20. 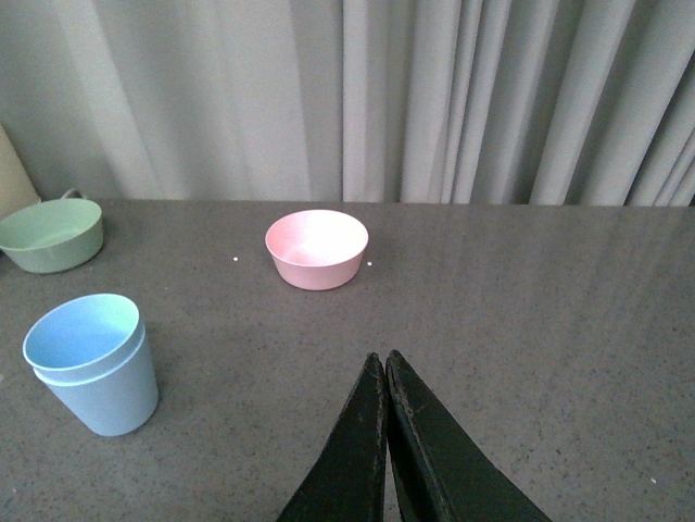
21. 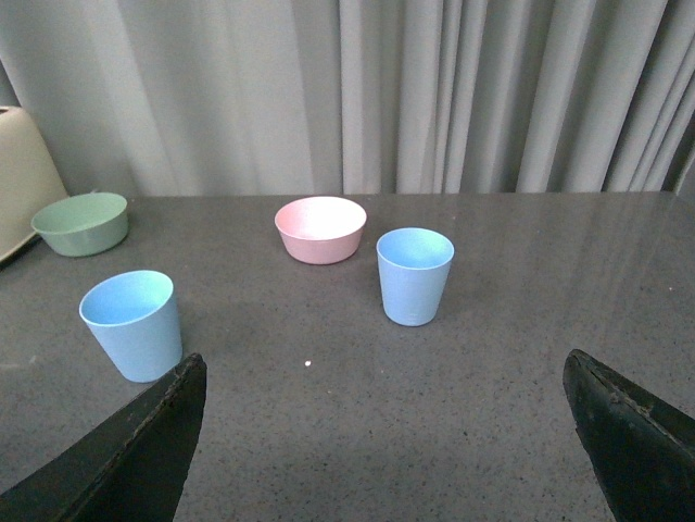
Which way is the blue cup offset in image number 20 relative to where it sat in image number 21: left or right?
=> left
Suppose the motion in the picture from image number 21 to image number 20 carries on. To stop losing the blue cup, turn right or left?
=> left
